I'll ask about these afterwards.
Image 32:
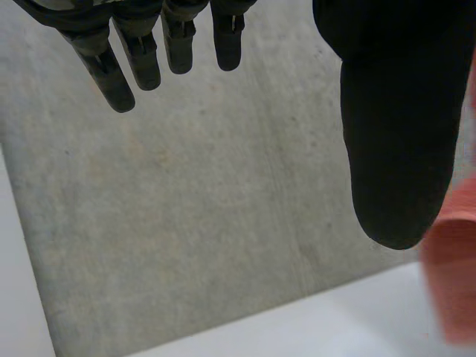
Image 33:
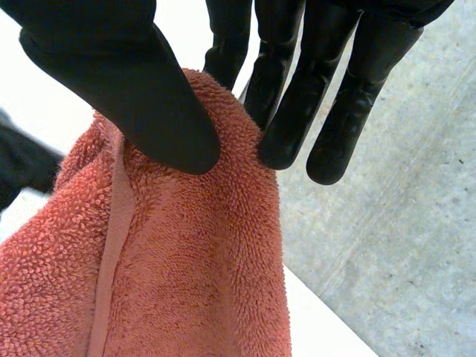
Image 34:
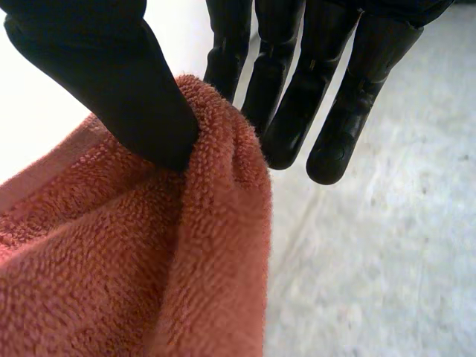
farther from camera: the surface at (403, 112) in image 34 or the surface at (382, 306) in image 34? the surface at (403, 112) in image 34
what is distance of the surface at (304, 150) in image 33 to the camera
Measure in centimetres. about 81 centimetres
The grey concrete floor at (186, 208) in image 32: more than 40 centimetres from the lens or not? yes
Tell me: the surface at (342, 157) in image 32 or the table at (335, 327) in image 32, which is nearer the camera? the table at (335, 327) in image 32
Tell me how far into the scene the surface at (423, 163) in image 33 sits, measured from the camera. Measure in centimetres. about 62 centimetres
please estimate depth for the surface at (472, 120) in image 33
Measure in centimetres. about 58 centimetres
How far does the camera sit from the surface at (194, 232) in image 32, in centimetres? about 67 centimetres
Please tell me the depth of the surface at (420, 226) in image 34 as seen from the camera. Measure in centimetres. about 61 centimetres
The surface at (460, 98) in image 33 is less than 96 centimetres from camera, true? yes
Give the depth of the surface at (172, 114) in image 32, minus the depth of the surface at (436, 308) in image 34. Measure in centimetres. 15 centimetres
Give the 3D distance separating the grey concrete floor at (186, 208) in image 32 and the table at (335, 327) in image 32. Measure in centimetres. about 39 centimetres
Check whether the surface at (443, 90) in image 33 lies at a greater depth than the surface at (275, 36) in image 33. yes
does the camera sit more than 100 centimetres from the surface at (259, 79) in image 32 no
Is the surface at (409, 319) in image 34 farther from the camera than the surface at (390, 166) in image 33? no
